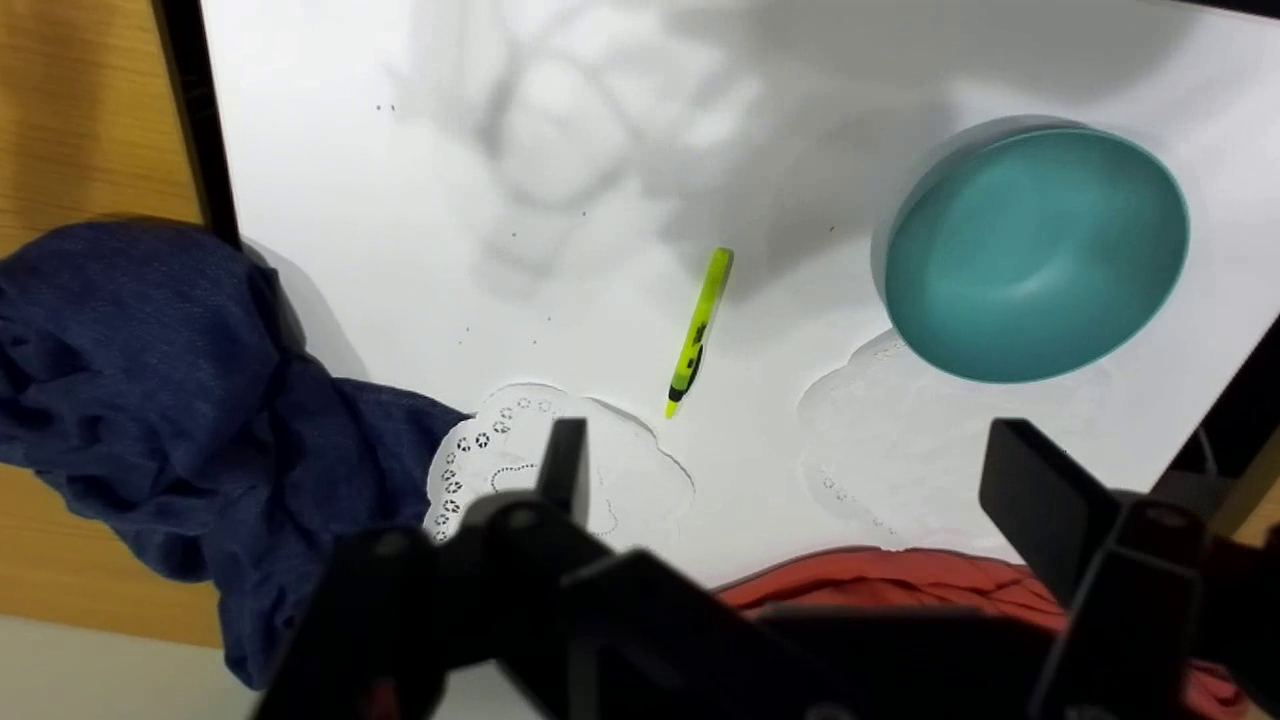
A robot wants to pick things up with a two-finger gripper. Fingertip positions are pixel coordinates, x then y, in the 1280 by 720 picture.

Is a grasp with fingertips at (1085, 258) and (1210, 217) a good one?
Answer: Yes

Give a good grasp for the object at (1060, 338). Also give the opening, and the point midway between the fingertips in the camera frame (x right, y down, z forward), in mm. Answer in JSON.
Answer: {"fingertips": [[849, 236], [922, 249]], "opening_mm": 49, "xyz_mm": [157, -79, 481]}

